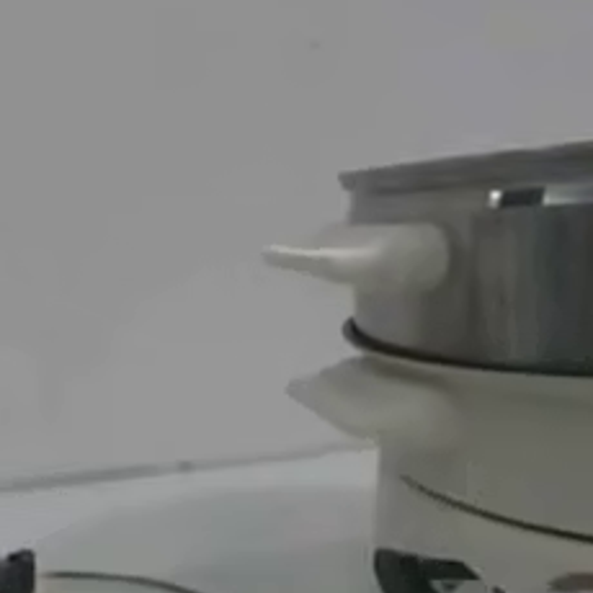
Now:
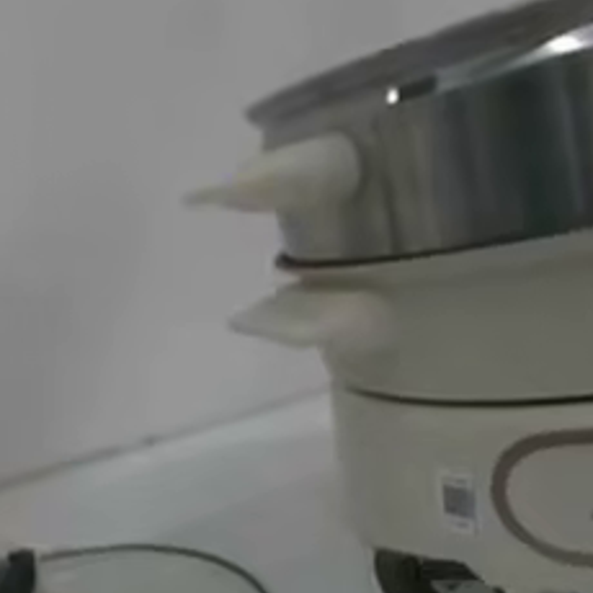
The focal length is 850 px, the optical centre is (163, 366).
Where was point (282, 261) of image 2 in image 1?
[350, 331]
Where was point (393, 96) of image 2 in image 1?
[495, 199]
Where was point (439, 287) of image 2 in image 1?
[510, 404]
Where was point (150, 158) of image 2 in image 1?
[230, 188]
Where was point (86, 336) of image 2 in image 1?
[136, 355]
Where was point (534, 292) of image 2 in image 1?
out of view
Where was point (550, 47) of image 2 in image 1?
out of view
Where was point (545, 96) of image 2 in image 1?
out of view
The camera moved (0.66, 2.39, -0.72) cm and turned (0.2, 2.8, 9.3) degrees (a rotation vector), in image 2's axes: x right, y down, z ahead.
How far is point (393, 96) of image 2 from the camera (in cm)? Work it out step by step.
In image 1: (495, 199)
Lens distortion: small
With the camera's turn undone = (495, 199) rotated by (-0.2, -2.8, -9.3) degrees = (418, 158)
Disparity in y = 158 - 96 = 62 px
Pixels from centre = 158 - 366 = -208 px
Depth = (focal length * move down - pixels from centre * move ahead) / disparity = (850 * 2.39 - (-208) * (-0.72)) / 62 = (2031.5 - 149.76) / 62 = 1881.74 / 62 = 30.4 cm
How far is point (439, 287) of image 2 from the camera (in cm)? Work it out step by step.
In image 1: (510, 404)
Lens distortion: small
With the camera's turn undone = (510, 404) rotated by (-0.2, -2.8, -9.3) degrees = (464, 354)
Disparity in y = 354 - 287 = 67 px
Pixels from centre = 354 - 366 = -12 px
Depth = (focal length * move down - pixels from centre * move ahead) / disparity = (850 * 2.39 - (-12) * (-0.72)) / 67 = (2031.5 - 8.64) / 67 = 2022.86 / 67 = 30.2 cm
